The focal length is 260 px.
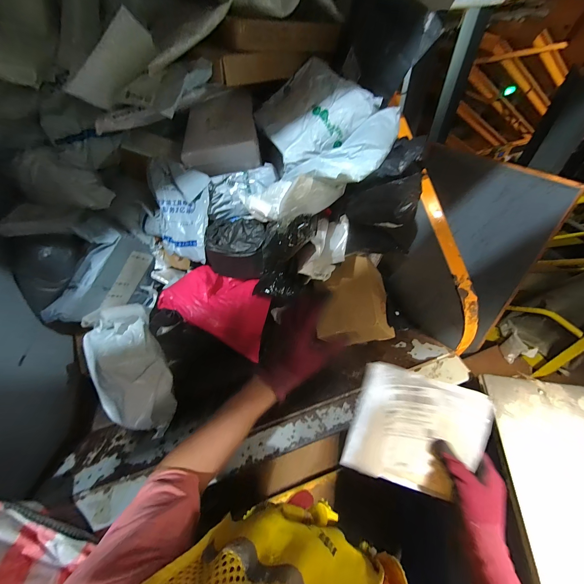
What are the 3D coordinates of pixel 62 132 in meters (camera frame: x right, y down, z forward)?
(-0.545, -0.379, 0.615)

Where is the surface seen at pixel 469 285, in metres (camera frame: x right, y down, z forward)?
(0.379, -0.014, 0.553)

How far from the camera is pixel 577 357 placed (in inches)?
46.46

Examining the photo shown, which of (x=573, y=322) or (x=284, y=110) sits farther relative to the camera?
(x=573, y=322)

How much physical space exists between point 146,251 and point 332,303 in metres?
0.56

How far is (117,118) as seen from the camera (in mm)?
552

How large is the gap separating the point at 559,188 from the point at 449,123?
5.642 ft

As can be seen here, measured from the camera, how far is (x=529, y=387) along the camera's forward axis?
1.756ft

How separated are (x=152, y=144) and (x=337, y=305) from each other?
2.149 ft

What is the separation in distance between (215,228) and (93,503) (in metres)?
0.59

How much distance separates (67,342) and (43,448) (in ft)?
0.91

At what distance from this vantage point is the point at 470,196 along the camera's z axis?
4.048 feet

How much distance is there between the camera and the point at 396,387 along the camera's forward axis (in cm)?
38.7

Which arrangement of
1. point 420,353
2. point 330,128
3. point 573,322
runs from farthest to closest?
point 573,322
point 420,353
point 330,128

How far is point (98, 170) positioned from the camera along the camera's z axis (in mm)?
696

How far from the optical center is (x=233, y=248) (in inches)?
22.60

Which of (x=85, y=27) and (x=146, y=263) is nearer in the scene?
(x=85, y=27)

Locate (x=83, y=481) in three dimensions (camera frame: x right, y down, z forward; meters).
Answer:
(-0.432, 0.393, 0.535)

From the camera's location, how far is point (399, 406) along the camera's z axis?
15.18 inches

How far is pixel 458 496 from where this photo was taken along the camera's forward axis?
33.6cm

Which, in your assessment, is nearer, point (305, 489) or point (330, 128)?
point (330, 128)

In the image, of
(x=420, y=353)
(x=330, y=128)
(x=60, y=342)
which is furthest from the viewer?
(x=60, y=342)

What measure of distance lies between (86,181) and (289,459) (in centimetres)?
128.8
